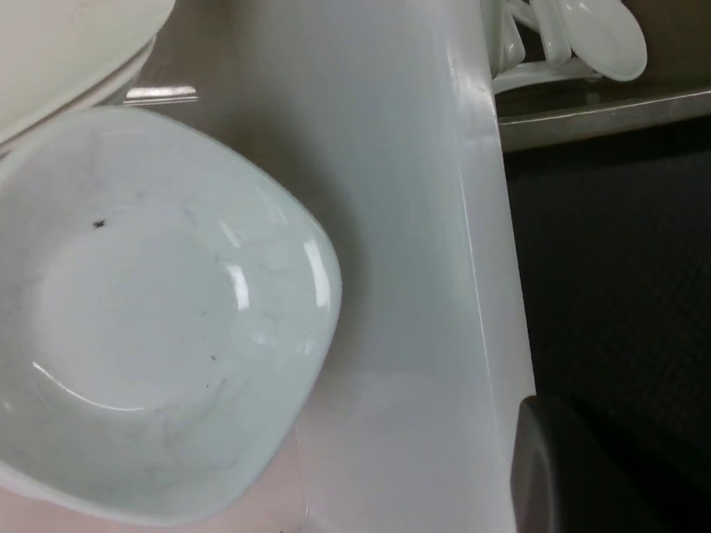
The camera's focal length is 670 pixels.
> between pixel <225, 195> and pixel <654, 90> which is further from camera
pixel <654, 90>
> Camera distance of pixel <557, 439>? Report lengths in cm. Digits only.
10.2
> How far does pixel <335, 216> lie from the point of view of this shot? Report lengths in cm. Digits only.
27.5
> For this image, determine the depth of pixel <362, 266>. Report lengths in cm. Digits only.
26.5
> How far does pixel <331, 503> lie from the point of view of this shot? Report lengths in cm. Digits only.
32.2
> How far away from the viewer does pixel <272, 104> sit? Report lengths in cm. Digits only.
30.2
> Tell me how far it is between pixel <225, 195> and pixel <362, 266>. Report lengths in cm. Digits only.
6.3
